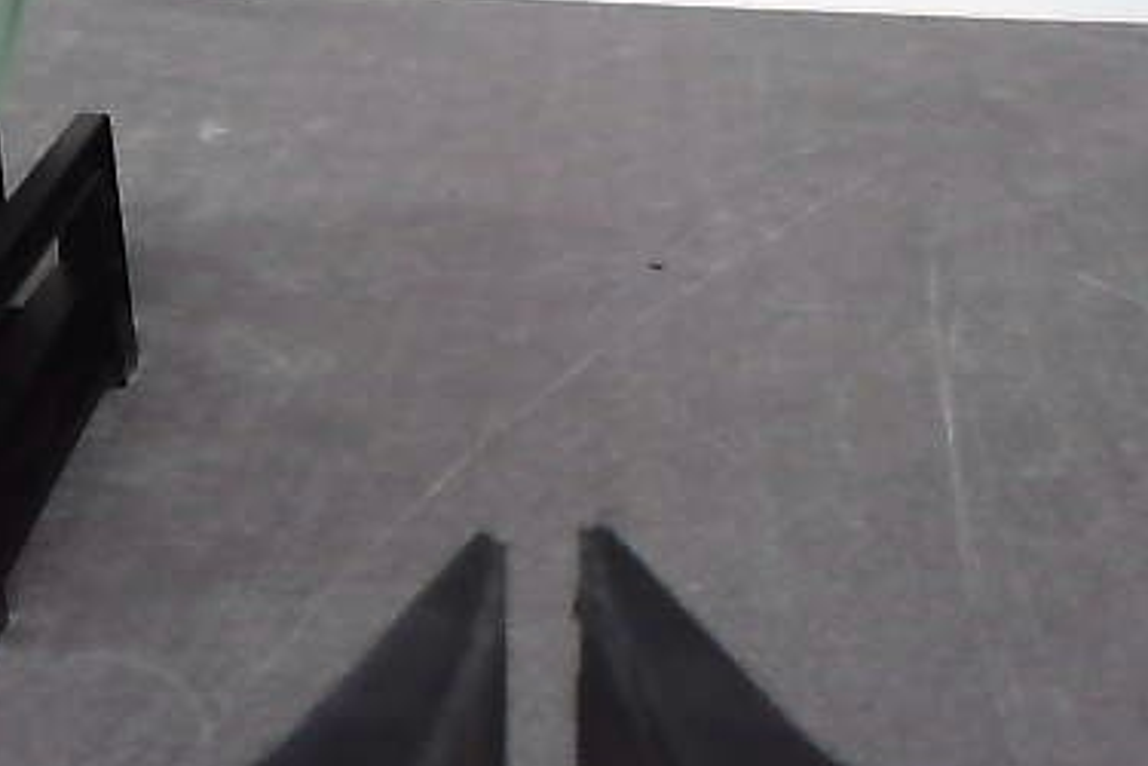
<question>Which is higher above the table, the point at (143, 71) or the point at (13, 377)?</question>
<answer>point at (13, 377)</answer>
